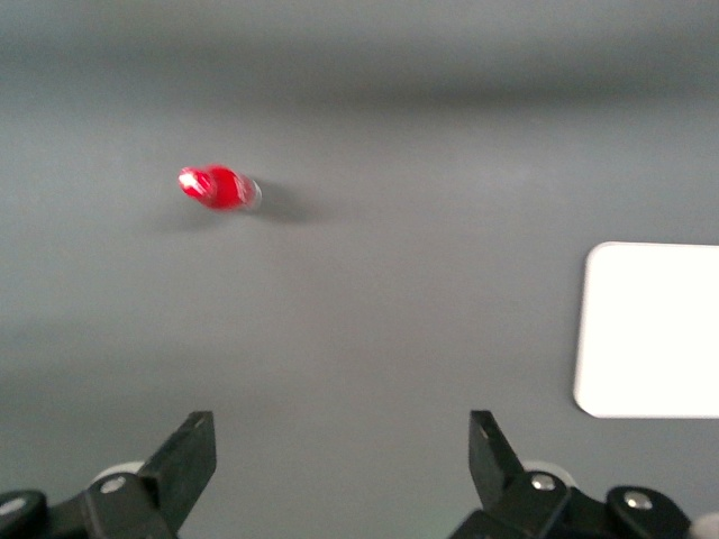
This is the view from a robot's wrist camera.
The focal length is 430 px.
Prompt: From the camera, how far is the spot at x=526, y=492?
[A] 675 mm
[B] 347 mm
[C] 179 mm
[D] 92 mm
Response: [D]

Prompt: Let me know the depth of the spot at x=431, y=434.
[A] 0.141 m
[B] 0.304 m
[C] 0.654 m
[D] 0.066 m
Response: [C]

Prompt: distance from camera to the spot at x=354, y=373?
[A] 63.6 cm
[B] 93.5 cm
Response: [A]

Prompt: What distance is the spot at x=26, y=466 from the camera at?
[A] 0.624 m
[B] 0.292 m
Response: [A]

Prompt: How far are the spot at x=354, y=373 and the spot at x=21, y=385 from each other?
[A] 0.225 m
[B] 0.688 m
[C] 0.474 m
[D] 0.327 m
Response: [C]

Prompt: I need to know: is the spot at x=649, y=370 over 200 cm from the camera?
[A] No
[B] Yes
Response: [A]

